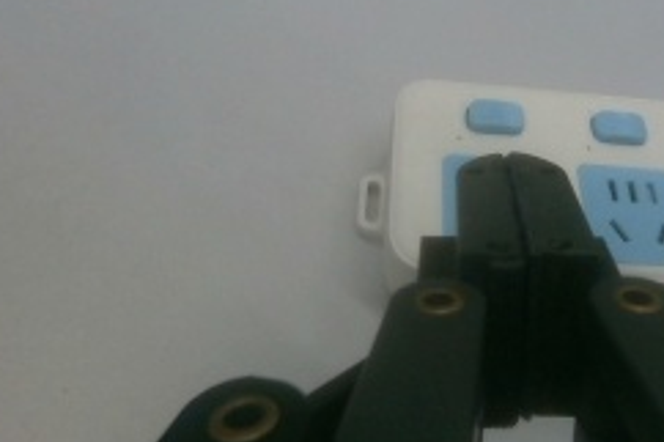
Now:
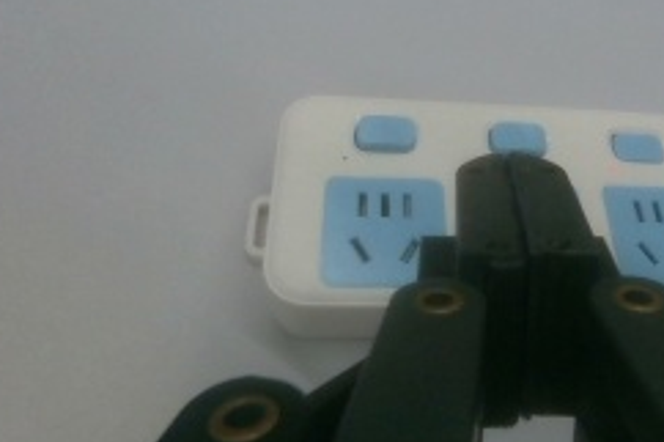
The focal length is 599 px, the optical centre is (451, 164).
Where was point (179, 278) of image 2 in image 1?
[296, 248]
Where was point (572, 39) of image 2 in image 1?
[652, 42]
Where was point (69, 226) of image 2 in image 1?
[194, 195]
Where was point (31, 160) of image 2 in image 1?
[156, 134]
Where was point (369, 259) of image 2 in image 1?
hidden
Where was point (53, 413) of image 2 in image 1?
[187, 365]
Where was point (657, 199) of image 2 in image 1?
out of view
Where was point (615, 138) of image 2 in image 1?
out of view
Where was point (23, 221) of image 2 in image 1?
[152, 188]
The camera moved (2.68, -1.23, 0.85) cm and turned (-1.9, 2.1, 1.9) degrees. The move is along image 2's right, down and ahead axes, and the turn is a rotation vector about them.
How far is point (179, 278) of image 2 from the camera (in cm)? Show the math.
Same point in image 1: (296, 248)
Lens distortion: small
Without the rotation = (296, 248) rotated by (1.9, -2.1, -1.9) degrees = (276, 234)
Shift in x = 276 - 179 = 97 px
Pixels from centre = 276 - 451 = -175 px
Depth = (focal length * move right - pixels from centre * move ahead) / shift = (599 * 2.68 - (-175) * 0.85) / 97 = (1605.32 - (-148.75)) / 97 = 1754.07 / 97 = 18.1 cm
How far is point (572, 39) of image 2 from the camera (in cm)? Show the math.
Same point in image 1: (652, 42)
Lens distortion: small
Without the rotation = (652, 42) rotated by (1.9, -2.1, -1.9) degrees = (625, 16)
Shift in x = 625 - 572 = 53 px
Pixels from centre = 625 - 451 = 174 px
Depth = (focal length * move right - pixels from centre * move ahead) / shift = (599 * 2.68 - 174 * 0.85) / 53 = (1605.32 - 147.9) / 53 = 1457.42 / 53 = 27.5 cm
